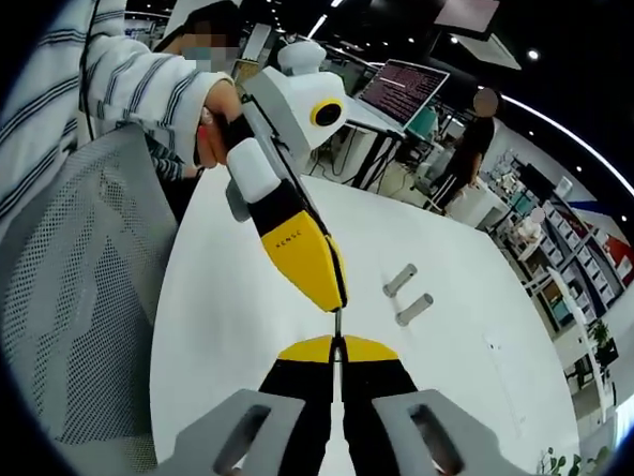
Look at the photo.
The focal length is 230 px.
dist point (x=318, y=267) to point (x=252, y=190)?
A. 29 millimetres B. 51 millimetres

B.

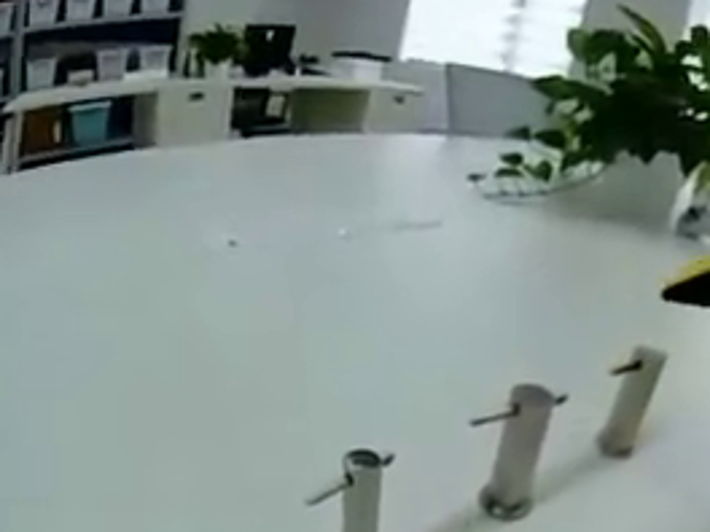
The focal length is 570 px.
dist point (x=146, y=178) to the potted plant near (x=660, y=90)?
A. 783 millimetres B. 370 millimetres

A.

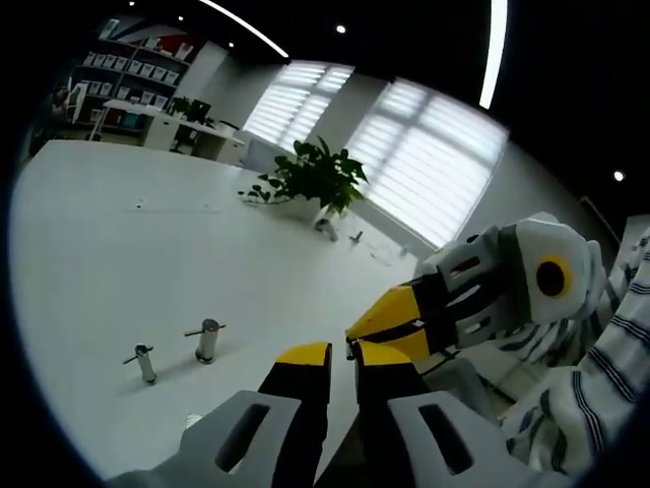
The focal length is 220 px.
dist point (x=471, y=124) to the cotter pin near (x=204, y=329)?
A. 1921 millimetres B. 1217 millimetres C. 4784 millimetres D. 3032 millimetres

D.

